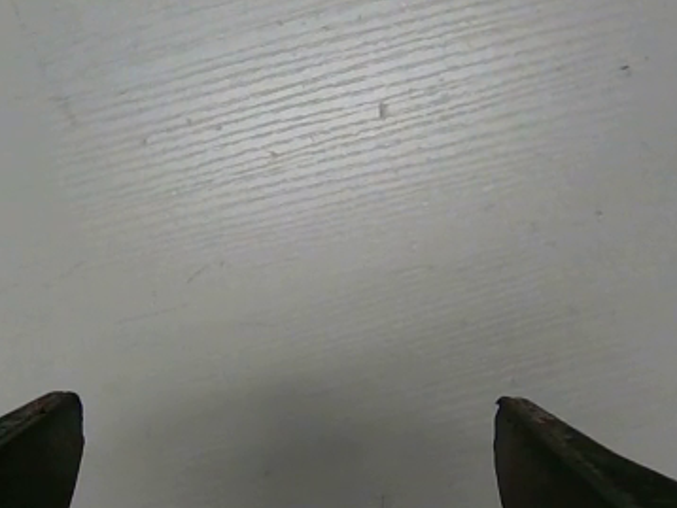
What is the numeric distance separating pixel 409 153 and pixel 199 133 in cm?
7.9

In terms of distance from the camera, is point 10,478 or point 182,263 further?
point 182,263

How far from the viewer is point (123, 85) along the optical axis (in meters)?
0.28

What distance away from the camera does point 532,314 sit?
0.934ft

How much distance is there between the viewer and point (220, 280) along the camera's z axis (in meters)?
0.28

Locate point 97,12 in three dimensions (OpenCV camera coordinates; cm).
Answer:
(-9.0, -8.9, 28.2)

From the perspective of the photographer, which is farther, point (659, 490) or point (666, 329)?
point (666, 329)

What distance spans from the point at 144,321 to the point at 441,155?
130 millimetres

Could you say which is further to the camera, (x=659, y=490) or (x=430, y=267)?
(x=430, y=267)

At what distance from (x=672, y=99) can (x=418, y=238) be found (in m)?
0.10

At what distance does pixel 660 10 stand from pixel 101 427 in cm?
26.3

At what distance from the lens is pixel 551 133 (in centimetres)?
28.3

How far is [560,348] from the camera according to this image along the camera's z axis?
285 mm

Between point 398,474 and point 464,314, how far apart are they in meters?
0.07

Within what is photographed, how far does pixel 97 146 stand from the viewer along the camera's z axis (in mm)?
283

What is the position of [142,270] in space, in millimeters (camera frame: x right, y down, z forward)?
(-76, 7, 285)

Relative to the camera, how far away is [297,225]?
0.28 metres

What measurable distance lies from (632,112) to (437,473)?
0.15 meters

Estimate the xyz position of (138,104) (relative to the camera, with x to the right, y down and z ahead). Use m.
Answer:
(-0.075, -0.056, 0.283)

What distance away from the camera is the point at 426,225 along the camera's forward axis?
0.28 metres

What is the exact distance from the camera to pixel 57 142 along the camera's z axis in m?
0.28
